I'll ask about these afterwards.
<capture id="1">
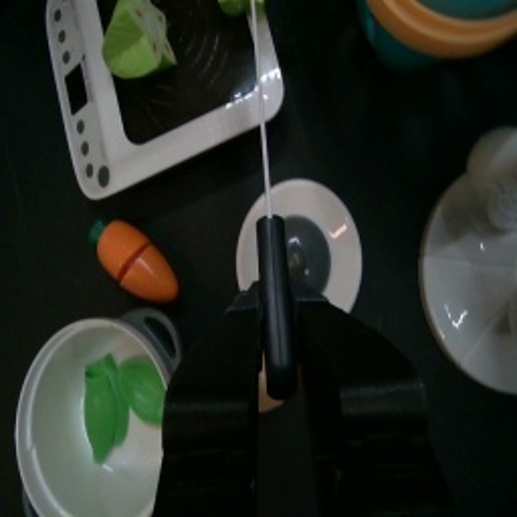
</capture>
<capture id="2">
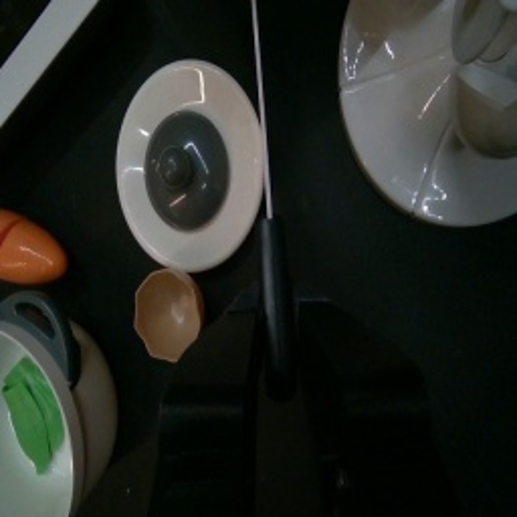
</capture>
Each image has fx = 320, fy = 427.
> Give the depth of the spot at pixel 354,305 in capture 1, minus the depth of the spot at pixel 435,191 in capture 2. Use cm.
7.7
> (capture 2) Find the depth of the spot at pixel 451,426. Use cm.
17.3
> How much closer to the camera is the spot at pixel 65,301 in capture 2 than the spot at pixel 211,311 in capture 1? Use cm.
4.1
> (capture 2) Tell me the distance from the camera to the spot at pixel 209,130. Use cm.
17.6
